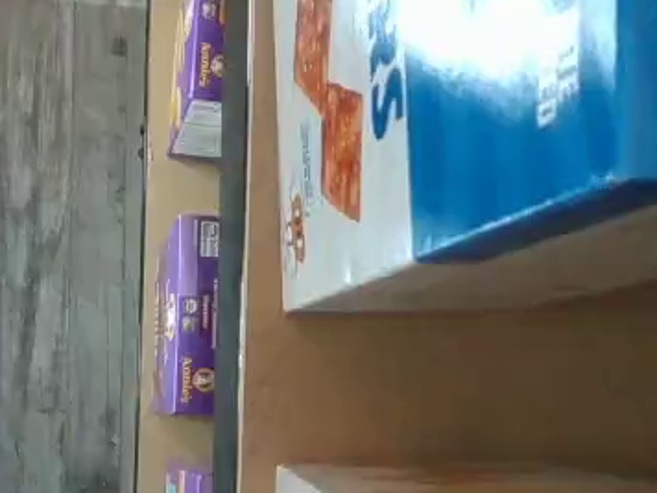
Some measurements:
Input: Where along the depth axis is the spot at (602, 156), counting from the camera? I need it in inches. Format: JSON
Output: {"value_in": 4.8}
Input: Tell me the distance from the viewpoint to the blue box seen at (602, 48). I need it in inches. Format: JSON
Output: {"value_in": 4.9}
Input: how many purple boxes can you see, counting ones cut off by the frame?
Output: There are three purple boxes.
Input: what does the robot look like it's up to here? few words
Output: Picking or stocking boxed snacks on shelves
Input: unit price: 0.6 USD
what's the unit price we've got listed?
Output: 0.6 USD
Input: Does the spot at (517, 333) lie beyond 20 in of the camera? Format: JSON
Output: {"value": false}
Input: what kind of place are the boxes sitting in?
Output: They're on brown shelves, with a grey wood-look floor off to the side.
